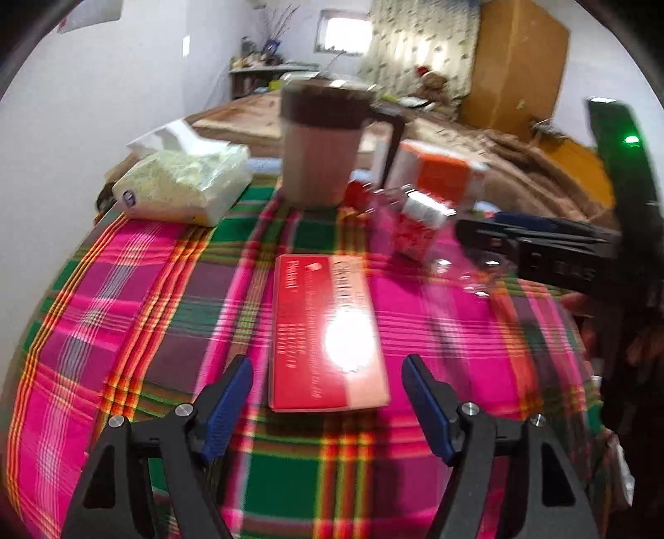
**How far from the camera would you say the tissue pack @ 187,187 is?
a. 39.7 cm
b. 18.1 cm**
b

**What's the camera depth reading for the red tablet box @ 324,332?
a. 27.5 cm
b. 54.8 cm
c. 13.8 cm**
c

**How far back from the lens is the spot at pixel 364,467?
a. 5.5 cm
b. 2.7 cm
c. 22.0 cm
d. 11.0 cm**
d

**Tell me the distance from the viewpoint to the spot at pixel 360,112.
a. 8.9 cm
b. 17.5 cm**
b

**Estimate, in the real 3D scene, the distance from the tissue pack @ 187,187 to the red tablet box @ 324,332.
a. 16.8 cm
b. 10.1 cm
c. 27.9 cm**
a

**What distance separates the spot at pixel 438,282 from the spot at pixel 399,499?
a. 16.7 cm
b. 9.2 cm
c. 30.4 cm
d. 5.0 cm**
a

**i need the depth for the spot at pixel 399,499
a. 9.7 cm
b. 18.9 cm**
a

